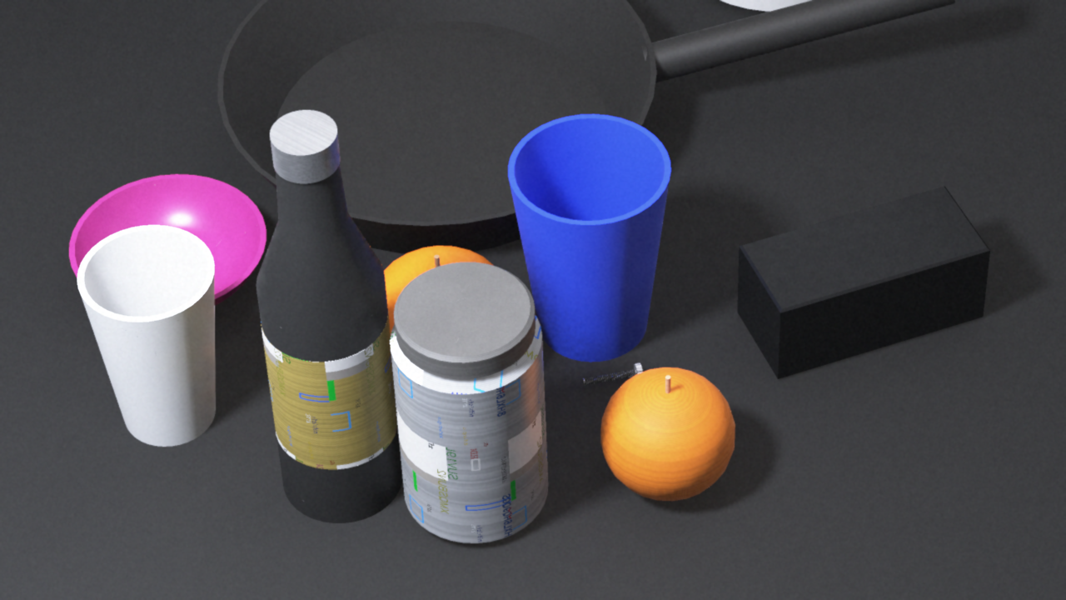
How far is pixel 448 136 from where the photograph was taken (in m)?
1.66

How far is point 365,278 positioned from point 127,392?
0.563 ft

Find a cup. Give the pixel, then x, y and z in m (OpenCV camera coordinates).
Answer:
(161,347), at (-0.180, 0.023, 1.451)

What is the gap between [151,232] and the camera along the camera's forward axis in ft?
4.86

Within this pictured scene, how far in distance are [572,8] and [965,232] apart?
293 mm

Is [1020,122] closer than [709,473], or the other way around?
[709,473]

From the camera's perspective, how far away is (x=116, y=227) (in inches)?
63.23

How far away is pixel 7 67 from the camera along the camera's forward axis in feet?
5.65

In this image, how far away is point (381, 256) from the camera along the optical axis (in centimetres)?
160.4

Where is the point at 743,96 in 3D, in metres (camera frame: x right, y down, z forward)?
(0.118, -0.114, 1.685)

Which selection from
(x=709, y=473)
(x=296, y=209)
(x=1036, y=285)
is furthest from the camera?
(x=1036, y=285)

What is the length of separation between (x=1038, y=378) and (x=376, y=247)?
0.36 meters

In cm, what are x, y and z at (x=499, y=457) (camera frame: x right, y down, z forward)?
(-1.6, 7.4, 141.4)

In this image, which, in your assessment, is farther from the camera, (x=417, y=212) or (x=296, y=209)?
(x=417, y=212)

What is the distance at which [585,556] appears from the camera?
1.45 metres

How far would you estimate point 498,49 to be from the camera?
5.623ft

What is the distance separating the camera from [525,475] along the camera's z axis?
1.44m

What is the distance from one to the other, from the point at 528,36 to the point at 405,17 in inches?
2.86

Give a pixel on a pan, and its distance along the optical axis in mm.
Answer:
(471, 91), 1689 mm
